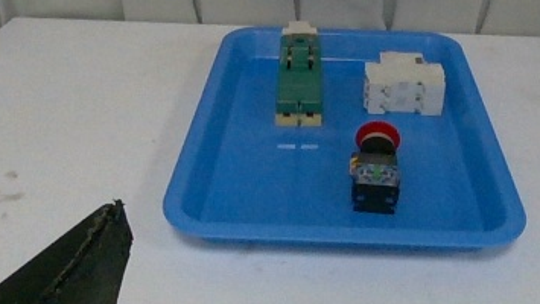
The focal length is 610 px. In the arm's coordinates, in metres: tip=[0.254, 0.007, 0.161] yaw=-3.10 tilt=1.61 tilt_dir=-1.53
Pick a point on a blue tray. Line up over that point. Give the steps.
Blue tray: at (256, 180)
Where the gripper would land: below the image
Offset right in the image ≈ -0.046 m
Offset up in the image ≈ 0.330 m
Image right, in the arm's axes = (cos(yaw), sin(yaw)) = (cos(-3.10), sin(-3.10)) = (-0.999, -0.042)
Image up, in the arm's axes = (-sin(yaw), cos(yaw)) = (0.042, -0.999)
Move = offset right × image right + offset up × image up = -0.046 × (-0.999, -0.042) + 0.330 × (0.042, -0.999) = (0.060, -0.328) m
Target = tip + move = (0.254, 0.007) + (0.060, -0.328) = (0.314, -0.321) m
Distance to move = √(0.060² + (-0.328)²) = 0.333 m
Lined up before moving (within 0.02 m)? 0.333 ≥ 0.02, so no
